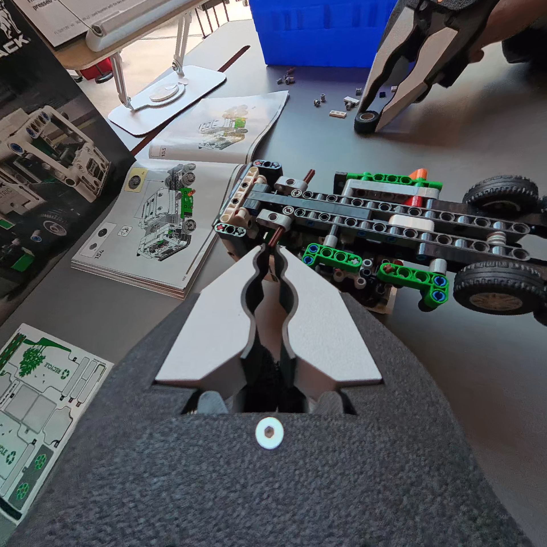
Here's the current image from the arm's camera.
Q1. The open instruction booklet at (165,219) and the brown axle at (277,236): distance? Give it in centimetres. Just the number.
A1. 21

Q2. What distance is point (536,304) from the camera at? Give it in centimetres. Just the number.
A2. 10

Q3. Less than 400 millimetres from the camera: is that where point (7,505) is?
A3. yes

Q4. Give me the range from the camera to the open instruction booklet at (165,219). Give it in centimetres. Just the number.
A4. 29

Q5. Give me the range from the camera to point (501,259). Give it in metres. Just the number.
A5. 0.11

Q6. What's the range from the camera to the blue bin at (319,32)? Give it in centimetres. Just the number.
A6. 37

